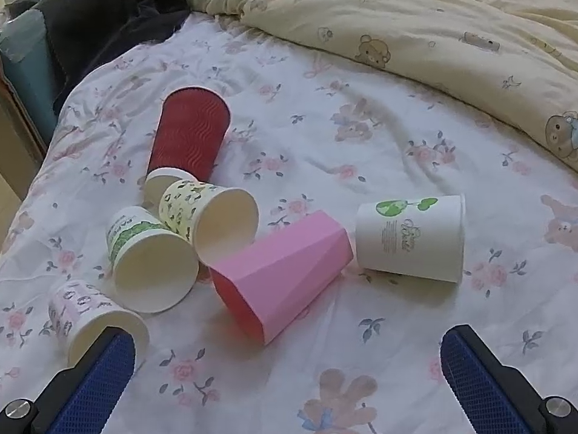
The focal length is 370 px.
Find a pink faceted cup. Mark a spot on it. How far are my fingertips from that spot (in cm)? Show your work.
Where the fingertips would meet: pixel (290, 326), depth ≈ 12.9 cm
Pink faceted cup: pixel (284, 272), depth ≈ 25.3 cm
Ahead = object depth - fingertip depth = 25.3 - 12.9 = 12.4 cm
Right of the fingertips ≈ -0.3 cm
Down from the fingertips ≈ -0.3 cm
Straight-line distance = √(ahead² + right² + down²) = √(12.4² + (-0.3)² + (-0.3)²) = 12.4 cm
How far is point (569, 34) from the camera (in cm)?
41.1
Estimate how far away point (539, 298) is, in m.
0.245
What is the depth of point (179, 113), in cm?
39.2
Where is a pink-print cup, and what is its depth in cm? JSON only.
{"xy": [94, 316], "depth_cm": 22.9}
